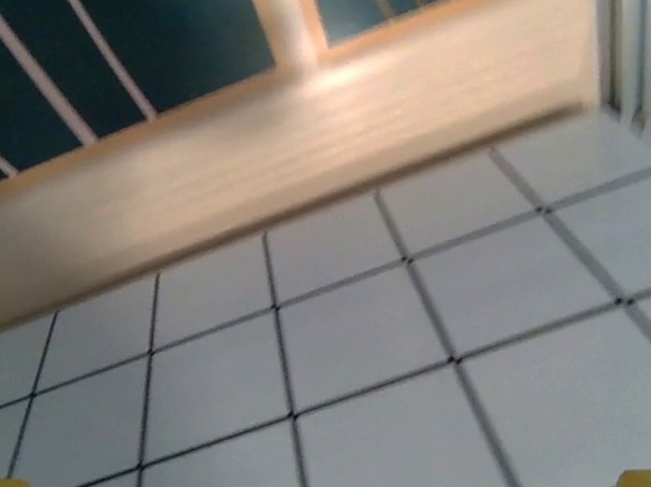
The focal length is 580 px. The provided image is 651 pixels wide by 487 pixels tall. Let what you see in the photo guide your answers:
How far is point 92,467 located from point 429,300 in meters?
0.241

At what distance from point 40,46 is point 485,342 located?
0.375 metres

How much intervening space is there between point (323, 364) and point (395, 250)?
0.356ft

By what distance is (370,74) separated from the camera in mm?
483

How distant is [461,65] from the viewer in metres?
0.493

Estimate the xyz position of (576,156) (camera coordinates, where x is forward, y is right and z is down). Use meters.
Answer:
(0.447, 0.188, -0.064)

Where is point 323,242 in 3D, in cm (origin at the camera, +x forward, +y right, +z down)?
(46.2, -0.2, -0.1)

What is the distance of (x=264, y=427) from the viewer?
1.109 ft

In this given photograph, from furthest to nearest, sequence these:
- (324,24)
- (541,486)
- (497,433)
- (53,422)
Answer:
(324,24) → (53,422) → (497,433) → (541,486)

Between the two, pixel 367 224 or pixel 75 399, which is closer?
pixel 75 399

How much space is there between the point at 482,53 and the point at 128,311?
1.177 ft

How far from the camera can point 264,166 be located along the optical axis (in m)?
0.509

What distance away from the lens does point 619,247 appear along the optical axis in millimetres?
362

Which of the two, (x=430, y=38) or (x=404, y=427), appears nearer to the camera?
(x=404, y=427)

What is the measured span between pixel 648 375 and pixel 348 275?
201 mm

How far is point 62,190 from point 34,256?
7.5 cm

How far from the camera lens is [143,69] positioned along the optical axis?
452 mm

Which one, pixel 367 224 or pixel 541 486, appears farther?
pixel 367 224

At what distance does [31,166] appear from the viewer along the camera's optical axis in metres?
0.475

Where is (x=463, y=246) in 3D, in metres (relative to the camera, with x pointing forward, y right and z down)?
(0.408, 0.095, 0.003)

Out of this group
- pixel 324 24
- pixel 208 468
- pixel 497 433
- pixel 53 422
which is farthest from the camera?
pixel 324 24

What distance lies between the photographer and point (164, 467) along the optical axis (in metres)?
0.336

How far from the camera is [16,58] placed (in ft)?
1.416
